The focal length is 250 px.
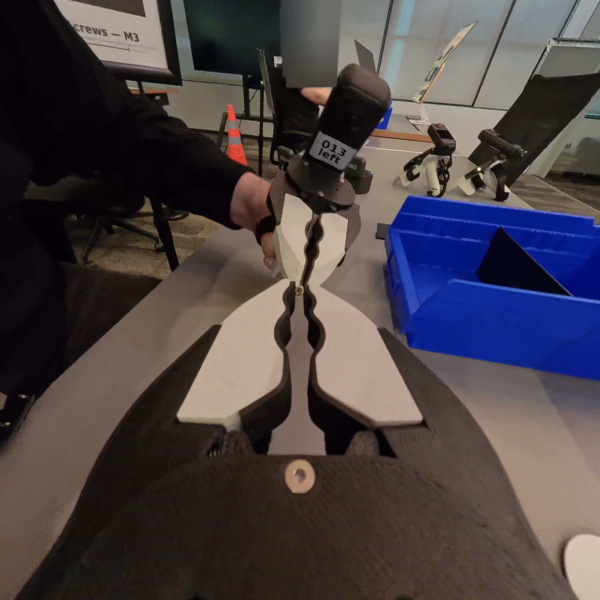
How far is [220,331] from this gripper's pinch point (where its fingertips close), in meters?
0.063

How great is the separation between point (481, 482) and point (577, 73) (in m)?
1.985

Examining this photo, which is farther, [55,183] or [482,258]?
[482,258]

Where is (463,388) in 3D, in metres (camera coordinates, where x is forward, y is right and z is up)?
(0.246, 0.160, -0.086)

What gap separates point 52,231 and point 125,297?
0.655 feet

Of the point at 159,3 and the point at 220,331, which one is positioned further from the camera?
the point at 159,3

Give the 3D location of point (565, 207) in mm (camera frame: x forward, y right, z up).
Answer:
(2904, 3058, 1072)

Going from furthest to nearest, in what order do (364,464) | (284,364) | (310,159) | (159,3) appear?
(159,3)
(310,159)
(284,364)
(364,464)

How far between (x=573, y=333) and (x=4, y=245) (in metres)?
0.478

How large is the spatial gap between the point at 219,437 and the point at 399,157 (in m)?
1.337

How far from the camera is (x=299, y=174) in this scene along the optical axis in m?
0.237

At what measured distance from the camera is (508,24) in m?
3.353

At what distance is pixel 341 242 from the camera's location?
21.6 cm

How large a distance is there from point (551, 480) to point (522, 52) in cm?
565.3

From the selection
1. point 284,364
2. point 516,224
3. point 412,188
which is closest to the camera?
point 284,364

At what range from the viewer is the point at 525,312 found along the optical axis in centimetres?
21.2

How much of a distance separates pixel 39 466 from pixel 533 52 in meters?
5.904

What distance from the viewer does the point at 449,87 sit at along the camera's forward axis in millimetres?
3834

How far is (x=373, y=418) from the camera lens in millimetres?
65

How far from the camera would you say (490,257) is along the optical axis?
1.211 feet

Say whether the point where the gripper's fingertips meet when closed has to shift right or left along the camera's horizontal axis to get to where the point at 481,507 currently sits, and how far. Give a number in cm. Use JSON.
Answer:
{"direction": "right", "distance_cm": 3.6}

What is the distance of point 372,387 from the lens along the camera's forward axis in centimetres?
7.3

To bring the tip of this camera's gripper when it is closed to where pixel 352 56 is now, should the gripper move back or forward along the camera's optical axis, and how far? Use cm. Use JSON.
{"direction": "forward", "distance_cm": 350.8}

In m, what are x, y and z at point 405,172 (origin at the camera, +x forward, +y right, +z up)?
(0.769, 0.323, 0.389)

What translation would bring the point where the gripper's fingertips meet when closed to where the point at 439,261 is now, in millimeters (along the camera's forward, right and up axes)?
(259, 224, 54)

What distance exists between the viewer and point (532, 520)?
17.1 cm

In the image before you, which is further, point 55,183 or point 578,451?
point 55,183
